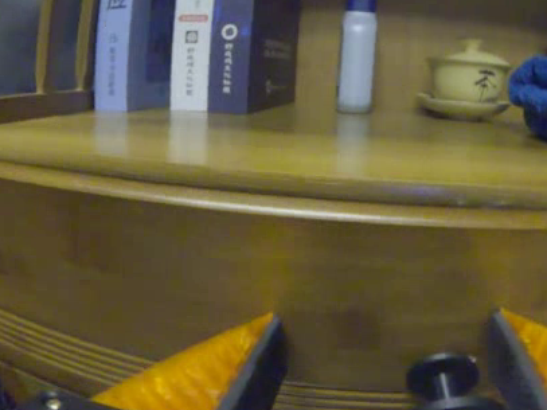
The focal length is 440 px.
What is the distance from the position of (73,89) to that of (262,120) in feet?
0.537

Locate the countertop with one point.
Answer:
(381, 160)

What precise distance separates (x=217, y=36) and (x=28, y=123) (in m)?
0.164

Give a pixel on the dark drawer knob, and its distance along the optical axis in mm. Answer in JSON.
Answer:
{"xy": [448, 402], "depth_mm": 121}

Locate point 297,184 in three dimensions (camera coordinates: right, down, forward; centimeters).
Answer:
(0.8, -0.7, 14.4)

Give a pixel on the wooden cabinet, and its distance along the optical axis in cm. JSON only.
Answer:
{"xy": [381, 274], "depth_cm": 13.6}

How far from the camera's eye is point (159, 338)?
0.168 metres

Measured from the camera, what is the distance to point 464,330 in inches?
5.41

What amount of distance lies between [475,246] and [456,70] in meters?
0.268

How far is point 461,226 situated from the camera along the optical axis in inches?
4.91

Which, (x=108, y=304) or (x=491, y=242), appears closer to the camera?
(x=491, y=242)

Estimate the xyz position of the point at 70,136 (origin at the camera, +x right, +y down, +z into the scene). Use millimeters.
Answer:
(-107, -36, 209)

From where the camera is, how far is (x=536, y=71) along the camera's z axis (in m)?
0.258

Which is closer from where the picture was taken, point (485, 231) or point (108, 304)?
point (485, 231)

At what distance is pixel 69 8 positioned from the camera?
0.928 feet

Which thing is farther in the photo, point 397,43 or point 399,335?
point 397,43

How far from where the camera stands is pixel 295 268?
0.466ft

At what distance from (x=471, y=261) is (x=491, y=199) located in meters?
0.025

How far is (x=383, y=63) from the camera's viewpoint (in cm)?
45.1

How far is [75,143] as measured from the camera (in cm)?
19.2
